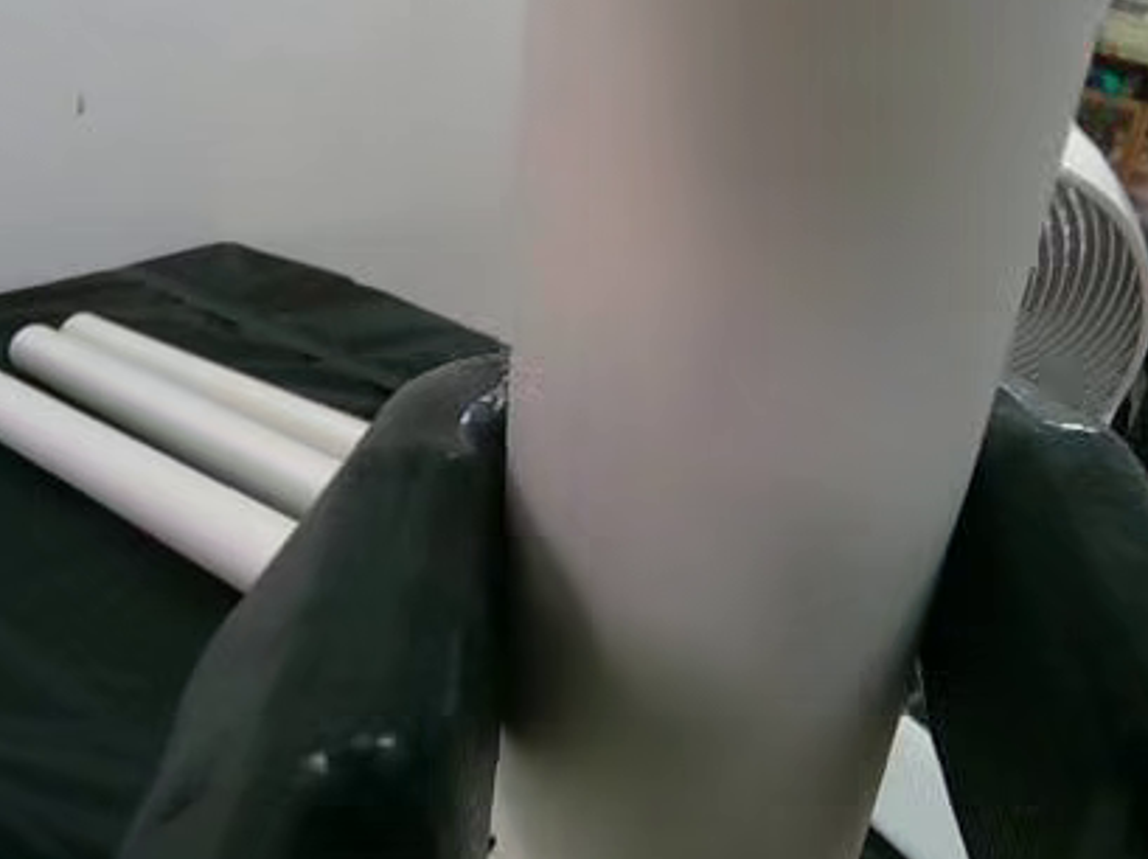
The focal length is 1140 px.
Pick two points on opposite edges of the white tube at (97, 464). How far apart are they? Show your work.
Real size ~ 3.3 cm
Opposite edges: (84, 490), (115, 430)
Size in the image = sqrt((115 - 84)**2 + (490 - 430)**2) = 68 px
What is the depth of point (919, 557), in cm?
7.1
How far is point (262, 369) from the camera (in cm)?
70.1
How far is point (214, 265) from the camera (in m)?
0.829
